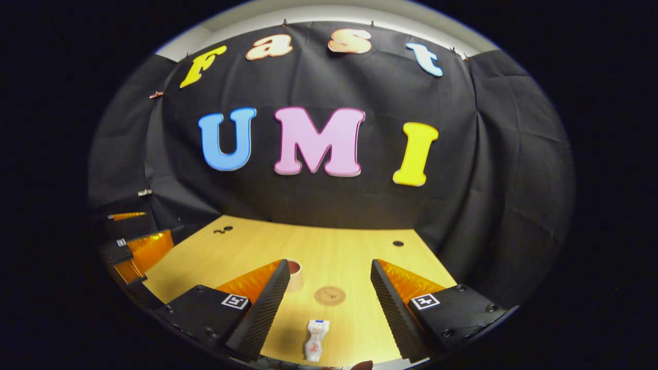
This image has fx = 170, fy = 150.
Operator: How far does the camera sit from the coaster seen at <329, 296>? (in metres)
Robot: About 0.372 m from the camera.
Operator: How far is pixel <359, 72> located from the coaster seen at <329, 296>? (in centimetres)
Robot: It comes to 87.3 cm.
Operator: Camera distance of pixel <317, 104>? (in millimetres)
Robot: Looks like 550 mm.
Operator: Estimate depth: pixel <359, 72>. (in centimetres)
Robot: Maybe 48.9 cm.
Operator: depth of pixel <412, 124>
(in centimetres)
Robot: That's 56.1 cm.
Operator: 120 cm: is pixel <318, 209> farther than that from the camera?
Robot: Nope.
